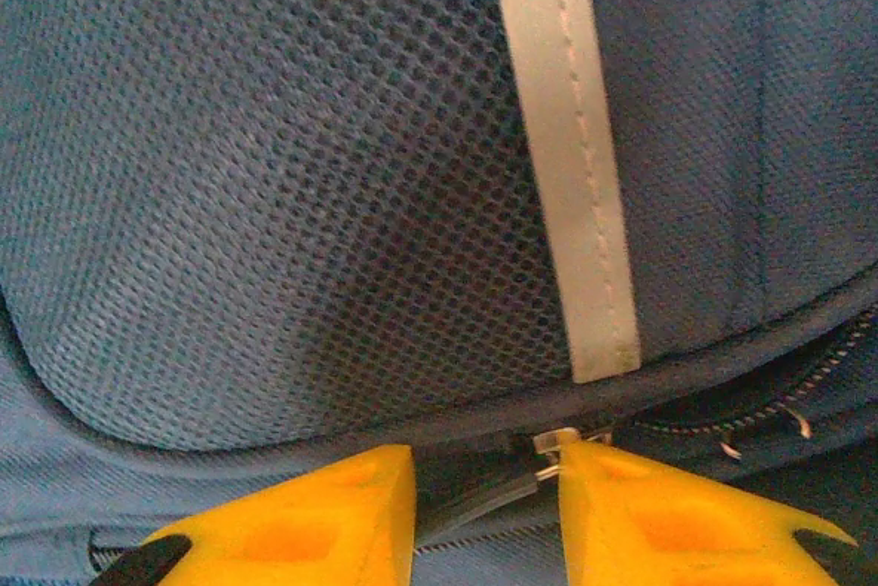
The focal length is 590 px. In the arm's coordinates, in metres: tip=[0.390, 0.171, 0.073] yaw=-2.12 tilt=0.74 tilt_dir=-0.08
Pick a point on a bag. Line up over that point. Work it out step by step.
Bag: at (786, 120)
Where the gripper would land: (487, 476)
Offset right in the image ≈ 0.048 m
Offset up in the image ≈ 0.050 m
Image right, in the arm's axes = (cos(yaw), sin(yaw)) = (cos(-2.12), sin(-2.12)) = (-0.522, -0.853)
Image up, in the arm's axes = (-sin(yaw), cos(yaw)) = (0.853, -0.522)
Move = offset right * image right + offset up * image up = 0.048 * (-0.522, -0.853) + 0.050 * (0.853, -0.522) = (0.018, -0.067) m
Target = tip + move = (0.390, 0.171) + (0.018, -0.067) = (0.408, 0.104) m
Distance to move = sqrt(0.018^2 + (-0.067)^2) = 0.069 m
Lined up to begin with (within 0.02 m)? 0.069 >= 0.02, so no
